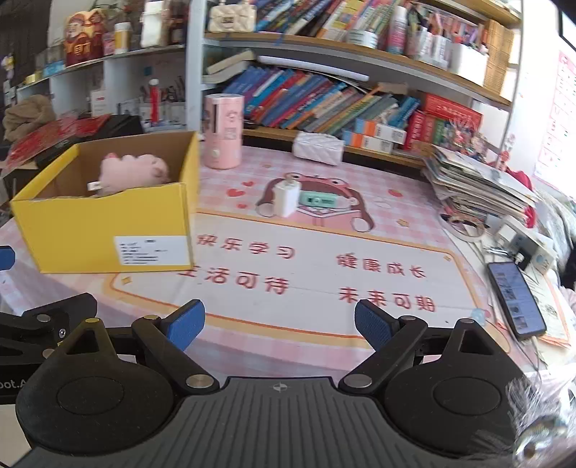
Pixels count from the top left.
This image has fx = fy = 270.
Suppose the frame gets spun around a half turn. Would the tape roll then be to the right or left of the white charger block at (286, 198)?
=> left
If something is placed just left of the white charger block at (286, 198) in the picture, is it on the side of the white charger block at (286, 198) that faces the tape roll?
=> no
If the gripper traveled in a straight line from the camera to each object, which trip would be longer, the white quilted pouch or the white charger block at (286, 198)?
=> the white quilted pouch
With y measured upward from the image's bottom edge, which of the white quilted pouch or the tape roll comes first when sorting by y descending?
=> the white quilted pouch
